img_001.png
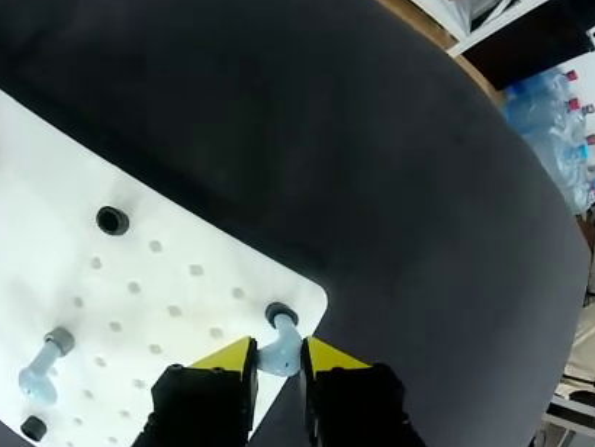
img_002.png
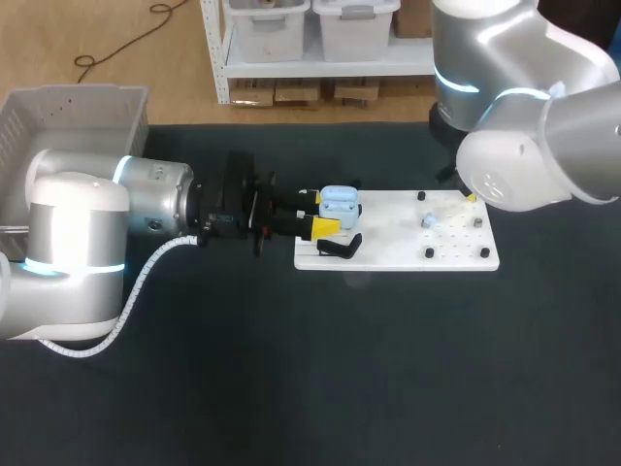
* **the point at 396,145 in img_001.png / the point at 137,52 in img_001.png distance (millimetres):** 143
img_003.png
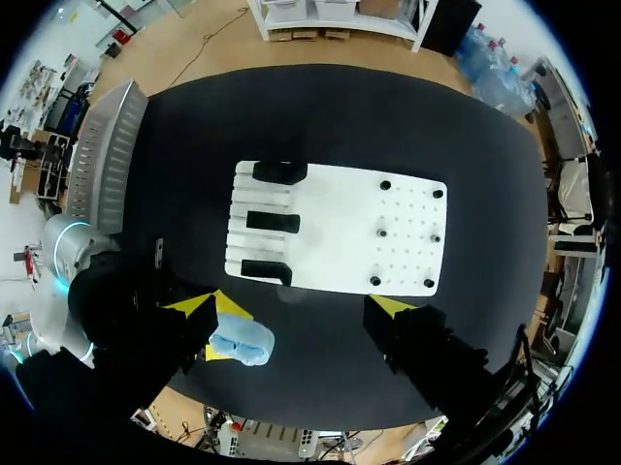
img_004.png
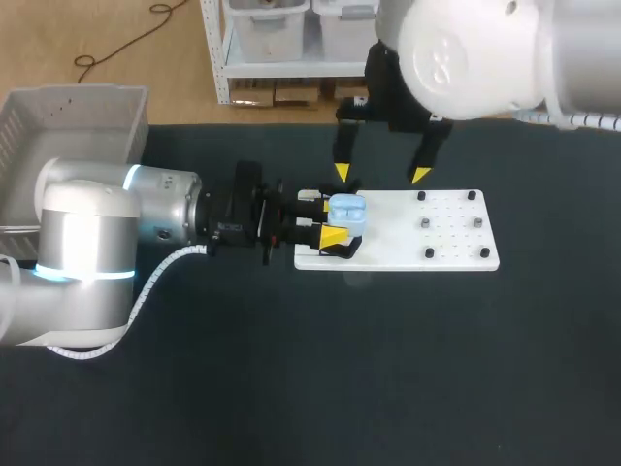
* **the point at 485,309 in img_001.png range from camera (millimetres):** 175
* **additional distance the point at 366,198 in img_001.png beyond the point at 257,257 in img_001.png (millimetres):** 22
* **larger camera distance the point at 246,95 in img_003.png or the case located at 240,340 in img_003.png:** point at 246,95 in img_003.png
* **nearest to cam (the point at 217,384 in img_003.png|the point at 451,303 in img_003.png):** point at 451,303 in img_003.png
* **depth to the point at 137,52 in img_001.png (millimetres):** 118
